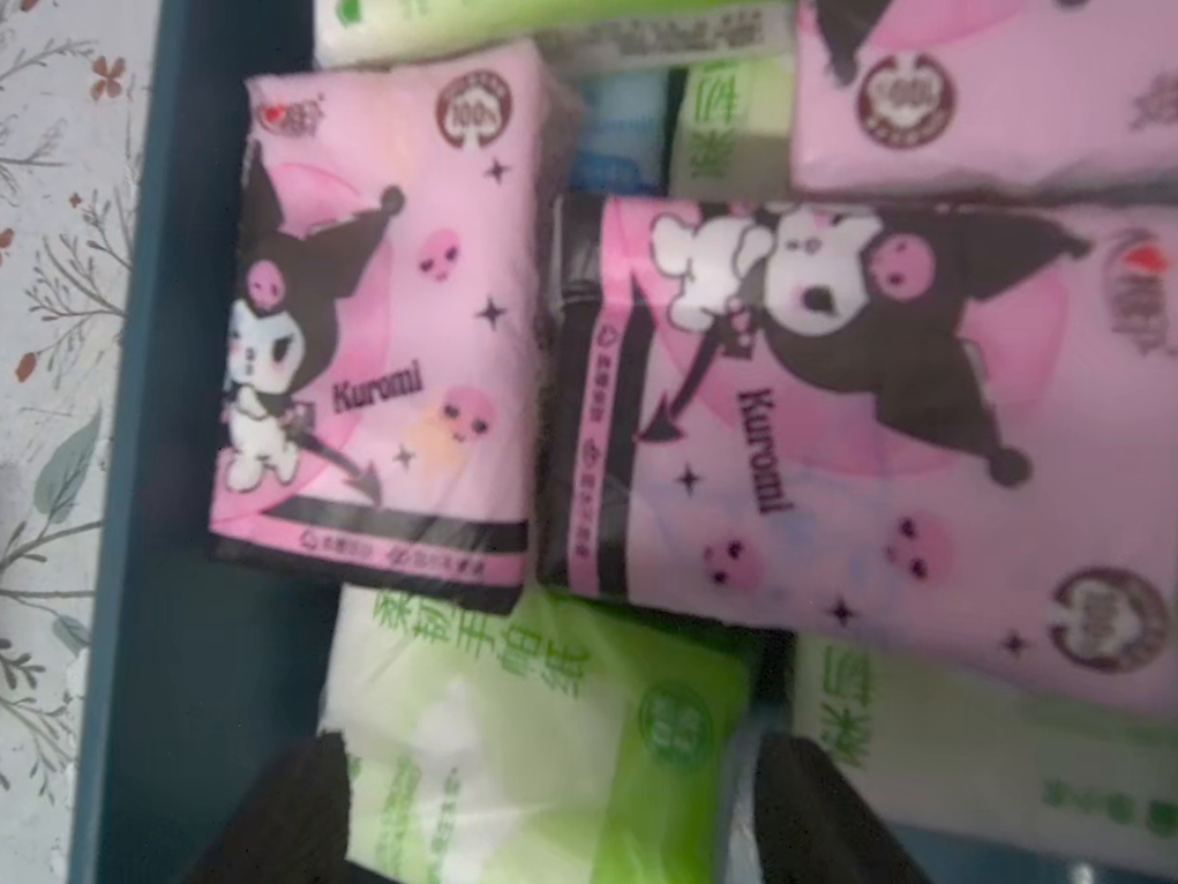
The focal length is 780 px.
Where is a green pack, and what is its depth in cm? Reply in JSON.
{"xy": [530, 821], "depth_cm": 12.5}
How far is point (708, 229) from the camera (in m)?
0.099
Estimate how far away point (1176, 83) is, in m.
0.085
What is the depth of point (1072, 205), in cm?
9.1
